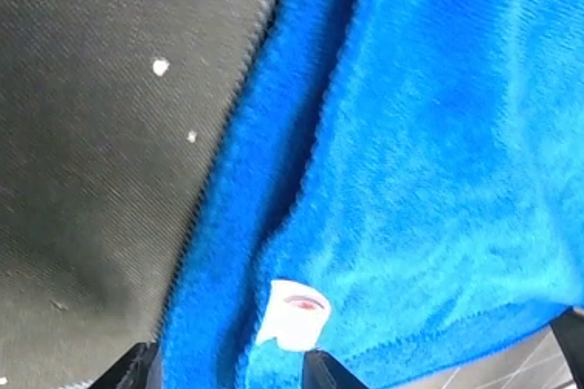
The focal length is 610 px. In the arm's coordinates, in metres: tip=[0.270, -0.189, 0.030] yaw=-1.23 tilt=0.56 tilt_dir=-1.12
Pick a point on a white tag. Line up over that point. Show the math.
White tag: at (298, 312)
Where the gripper would land: (192, 309)
Gap right in the picture ~ 0.030 m
Gap up in the picture ~ -0.013 m
Picture right, in the arm's axes = (cos(yaw), sin(yaw)) = (cos(-1.23), sin(-1.23)) = (0.334, -0.942)
Picture up, in the arm's axes = (-sin(yaw), cos(yaw)) = (0.942, 0.334)
Move = gap right * picture right + gap up * picture up = 0.030 * (0.334, -0.942) + (-0.013) * (0.942, 0.334) = (-0.002, -0.033) m
Goal = tip + move = (0.270, -0.189) + (-0.002, -0.033) = (0.268, -0.222) m
Distance to move = sqrt((-0.002)**2 + (-0.033)**2) = 0.033 m
Lined up before the move (within 0.02 m)? 0.033 >= 0.02, so no
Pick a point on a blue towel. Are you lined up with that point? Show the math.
Blue towel: at (487, 95)
Where the gripper would land: (192, 309)
Gap right in the picture ~ 0.080 m
Gap up in the picture ~ 0.044 m
Picture right, in the arm's axes = (cos(yaw), sin(yaw)) = (cos(-1.23), sin(-1.23)) = (0.334, -0.942)
Picture up, in the arm's axes = (-sin(yaw), cos(yaw)) = (0.942, 0.334)
Move = gap right * picture right + gap up * picture up = 0.080 * (0.334, -0.942) + 0.044 * (0.942, 0.334) = (0.068, -0.061) m
Goal = tip + move = (0.270, -0.189) + (0.068, -0.061) = (0.338, -0.250) m
Distance to move = sqrt(0.068**2 + (-0.061)**2) = 0.091 m
Lined up (within 0.02 m)? 0.091 >= 0.02, so no
